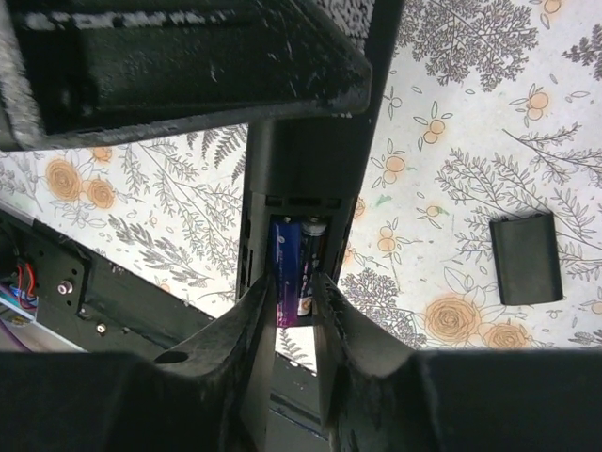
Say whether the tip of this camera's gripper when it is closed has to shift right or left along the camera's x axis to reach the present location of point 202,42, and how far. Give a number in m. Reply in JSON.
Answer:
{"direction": "left", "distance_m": 0.020}

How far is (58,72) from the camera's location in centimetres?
7.8

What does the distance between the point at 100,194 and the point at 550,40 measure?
0.360 metres

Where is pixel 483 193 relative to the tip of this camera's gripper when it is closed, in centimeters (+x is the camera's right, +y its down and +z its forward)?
(12.7, -4.2, 12.9)

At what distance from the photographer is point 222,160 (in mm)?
321

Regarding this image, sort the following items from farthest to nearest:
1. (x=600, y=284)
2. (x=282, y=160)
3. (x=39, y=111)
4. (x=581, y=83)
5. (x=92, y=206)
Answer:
(x=92, y=206) → (x=600, y=284) → (x=581, y=83) → (x=282, y=160) → (x=39, y=111)

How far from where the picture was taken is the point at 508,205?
0.276m

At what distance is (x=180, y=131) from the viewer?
0.310 feet

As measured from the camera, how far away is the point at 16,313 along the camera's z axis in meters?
0.446

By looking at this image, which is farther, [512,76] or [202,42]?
[512,76]

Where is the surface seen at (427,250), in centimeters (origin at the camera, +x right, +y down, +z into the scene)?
(9.3, 1.8, 30.0)

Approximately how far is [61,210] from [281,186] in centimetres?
33.8

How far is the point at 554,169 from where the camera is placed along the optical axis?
262 mm

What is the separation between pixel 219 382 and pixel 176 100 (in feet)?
0.221

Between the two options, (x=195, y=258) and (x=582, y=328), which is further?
(x=195, y=258)

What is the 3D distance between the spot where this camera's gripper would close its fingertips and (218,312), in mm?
240

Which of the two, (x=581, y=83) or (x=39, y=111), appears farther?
(x=581, y=83)

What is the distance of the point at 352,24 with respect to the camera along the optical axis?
10.5 centimetres

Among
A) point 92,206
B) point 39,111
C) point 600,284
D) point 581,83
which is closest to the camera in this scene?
point 39,111

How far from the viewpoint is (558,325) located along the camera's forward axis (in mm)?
292

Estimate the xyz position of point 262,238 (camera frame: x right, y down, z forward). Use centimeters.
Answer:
(-1.3, 0.4, 13.6)

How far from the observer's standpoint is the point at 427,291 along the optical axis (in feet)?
1.019

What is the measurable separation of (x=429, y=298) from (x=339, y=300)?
223 mm

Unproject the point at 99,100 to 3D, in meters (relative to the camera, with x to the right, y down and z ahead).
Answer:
(-0.044, -0.027, 0.087)

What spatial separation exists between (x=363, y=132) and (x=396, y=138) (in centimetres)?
16.7

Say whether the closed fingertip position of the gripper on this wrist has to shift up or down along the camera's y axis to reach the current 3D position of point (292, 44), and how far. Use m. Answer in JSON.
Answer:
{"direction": "up", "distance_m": 0.064}
